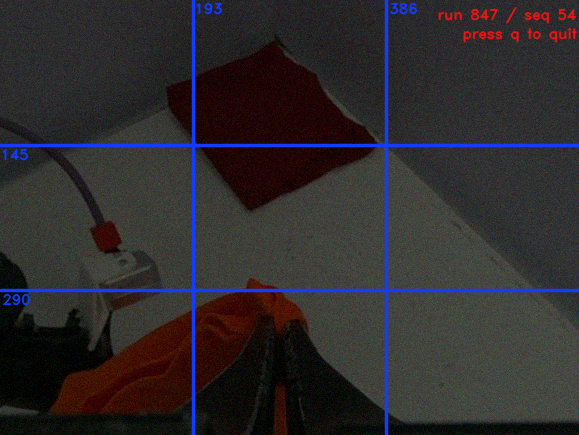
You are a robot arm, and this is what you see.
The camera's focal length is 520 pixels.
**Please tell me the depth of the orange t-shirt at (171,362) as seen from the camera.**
The photo places the orange t-shirt at (171,362) at a depth of 6.2 in.

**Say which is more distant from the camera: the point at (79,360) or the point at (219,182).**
Of the two, the point at (79,360) and the point at (219,182), the farther is the point at (219,182).

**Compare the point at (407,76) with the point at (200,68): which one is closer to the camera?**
Depth-wise, of the point at (407,76) and the point at (200,68), the nearer is the point at (407,76).

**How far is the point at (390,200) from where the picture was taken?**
In this image, the depth of the point at (390,200) is roughly 30.2 in.

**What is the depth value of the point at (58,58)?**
From the lens, the point at (58,58) is about 27.0 in away.

